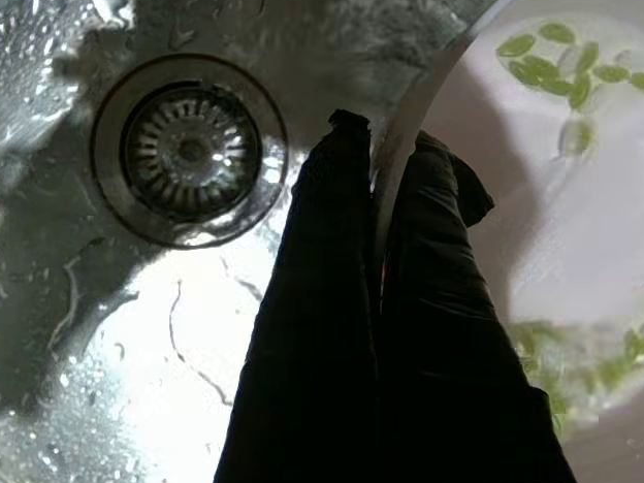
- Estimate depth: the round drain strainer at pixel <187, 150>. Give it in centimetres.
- Estimated at 39.4 cm.
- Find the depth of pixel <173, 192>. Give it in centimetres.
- Roughly 39.7 cm.
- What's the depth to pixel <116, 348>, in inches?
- Close to 15.9 in.
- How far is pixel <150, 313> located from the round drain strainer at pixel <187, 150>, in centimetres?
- ~10.0 cm
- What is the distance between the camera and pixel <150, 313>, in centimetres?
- About 40.6 cm from the camera.
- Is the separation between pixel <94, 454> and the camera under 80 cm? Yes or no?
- yes
